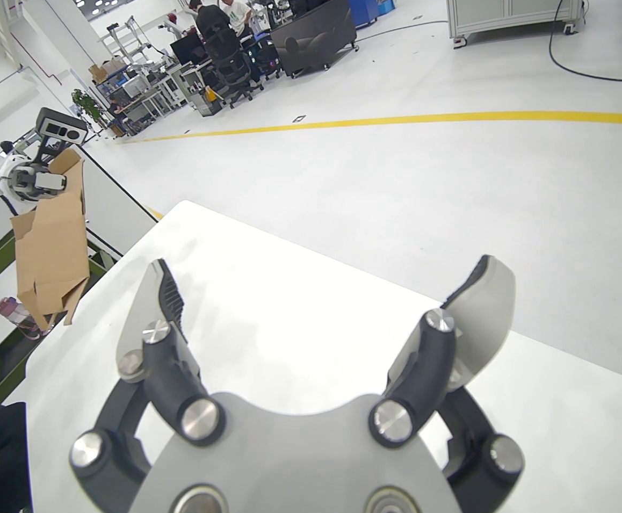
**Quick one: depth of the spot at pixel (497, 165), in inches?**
45.8 in

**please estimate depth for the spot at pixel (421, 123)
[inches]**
63.6 in

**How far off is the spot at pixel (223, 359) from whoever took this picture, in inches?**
14.7 in

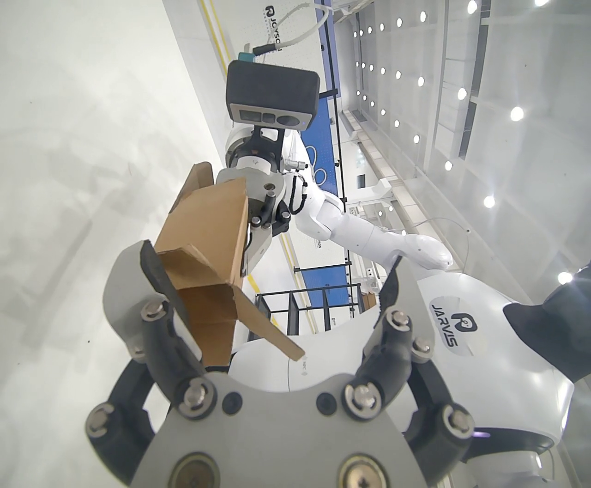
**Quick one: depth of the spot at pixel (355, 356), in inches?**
16.2 in

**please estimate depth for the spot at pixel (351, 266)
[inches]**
172.0 in

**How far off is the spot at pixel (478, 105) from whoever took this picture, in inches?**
135.5 in

